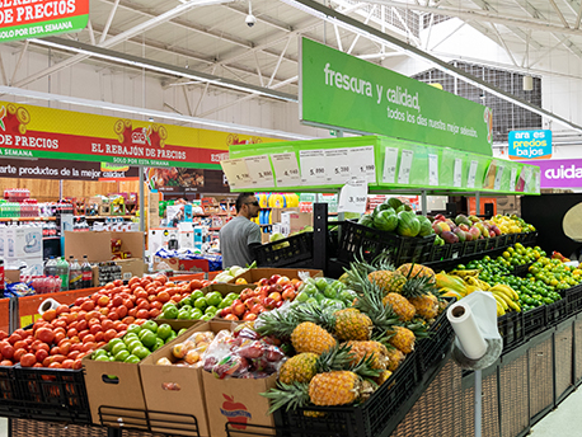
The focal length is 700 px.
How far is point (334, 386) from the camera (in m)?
2.441
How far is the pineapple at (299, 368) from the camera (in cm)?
255.3
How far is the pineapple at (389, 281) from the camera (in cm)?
321.1
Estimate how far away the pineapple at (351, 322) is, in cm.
279.9
